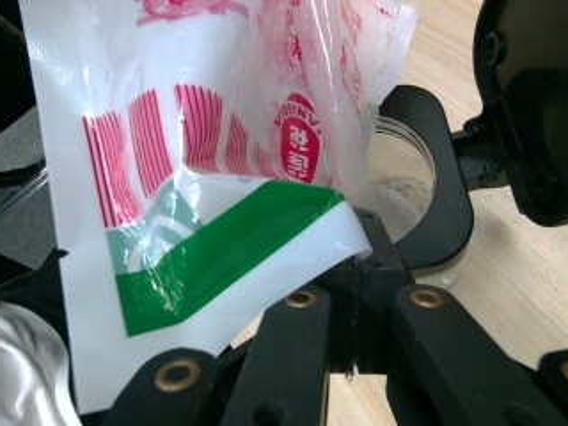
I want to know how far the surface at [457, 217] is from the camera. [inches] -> 4.9
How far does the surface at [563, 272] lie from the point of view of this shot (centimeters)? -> 17.7
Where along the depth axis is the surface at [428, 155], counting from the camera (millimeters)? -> 139
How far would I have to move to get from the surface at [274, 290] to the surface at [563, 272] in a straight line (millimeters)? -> 169
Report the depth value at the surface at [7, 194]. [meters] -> 1.303
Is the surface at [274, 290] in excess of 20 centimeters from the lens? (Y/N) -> N.
